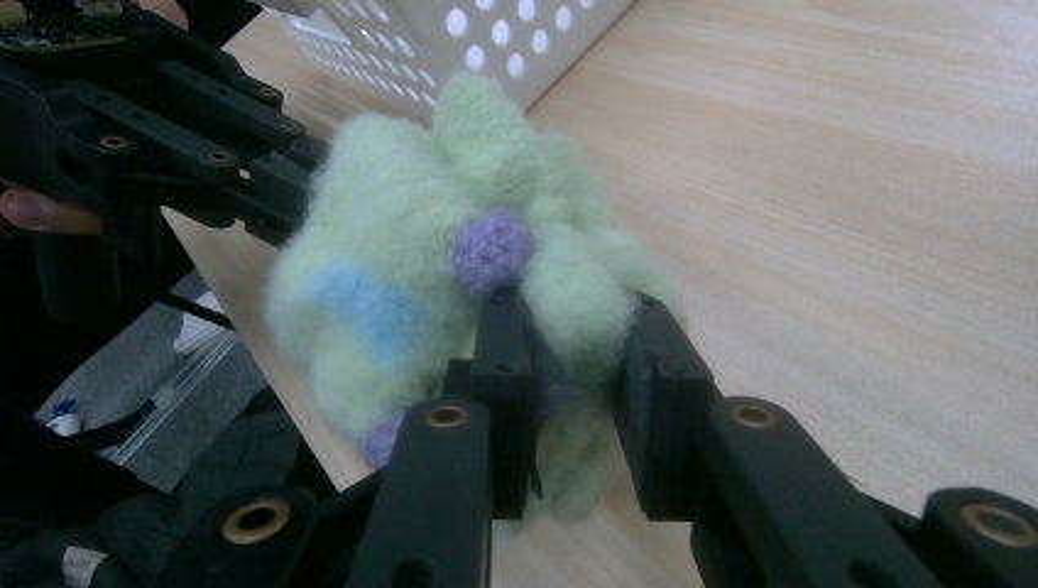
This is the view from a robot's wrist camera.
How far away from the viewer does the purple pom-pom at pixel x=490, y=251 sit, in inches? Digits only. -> 3.5
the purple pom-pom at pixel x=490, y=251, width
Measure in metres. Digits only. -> 0.014
